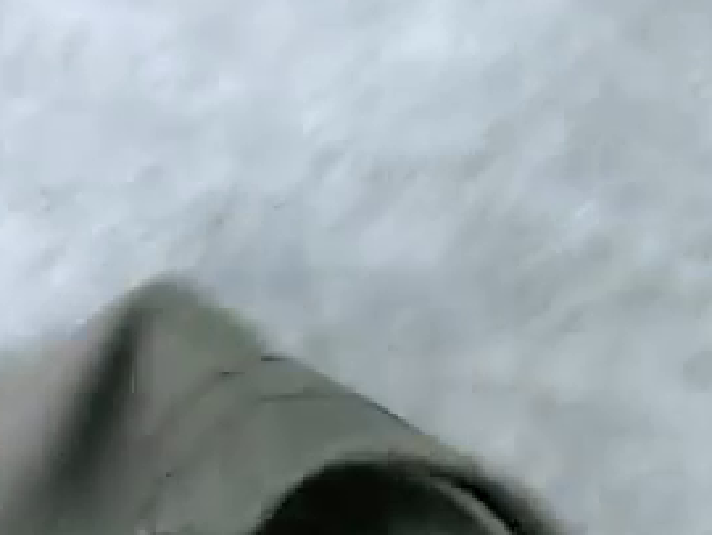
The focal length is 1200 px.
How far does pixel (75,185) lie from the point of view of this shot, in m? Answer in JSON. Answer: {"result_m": 0.16}
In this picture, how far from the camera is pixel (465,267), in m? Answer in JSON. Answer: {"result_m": 0.18}
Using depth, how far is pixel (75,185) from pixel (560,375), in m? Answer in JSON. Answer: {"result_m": 0.07}
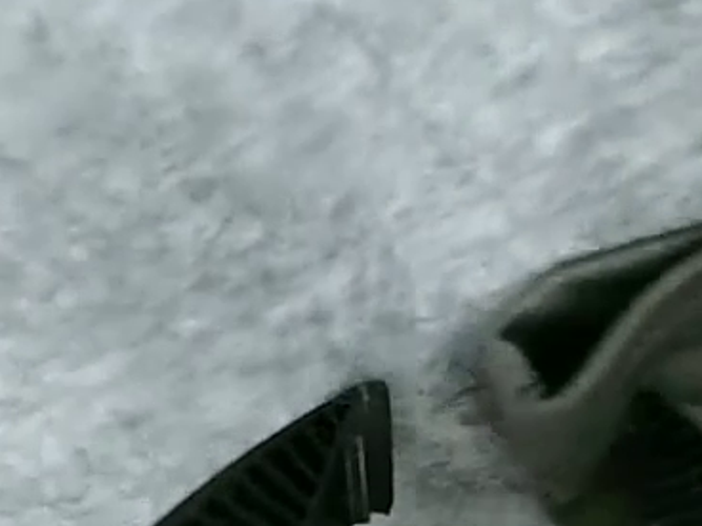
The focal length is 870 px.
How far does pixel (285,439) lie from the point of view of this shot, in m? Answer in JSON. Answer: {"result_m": 0.11}
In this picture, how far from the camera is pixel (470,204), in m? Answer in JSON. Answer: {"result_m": 0.10}
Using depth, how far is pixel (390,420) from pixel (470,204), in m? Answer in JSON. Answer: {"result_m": 0.03}
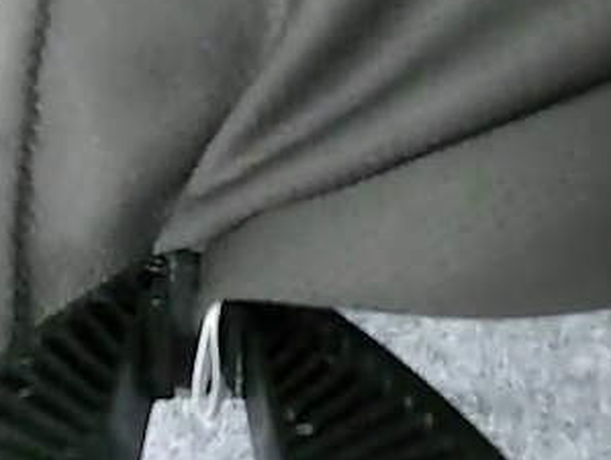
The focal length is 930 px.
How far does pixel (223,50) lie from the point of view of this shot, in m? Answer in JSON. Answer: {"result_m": 0.10}
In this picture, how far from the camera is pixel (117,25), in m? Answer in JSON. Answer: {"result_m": 0.10}
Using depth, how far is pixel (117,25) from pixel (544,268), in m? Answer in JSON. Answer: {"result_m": 0.06}
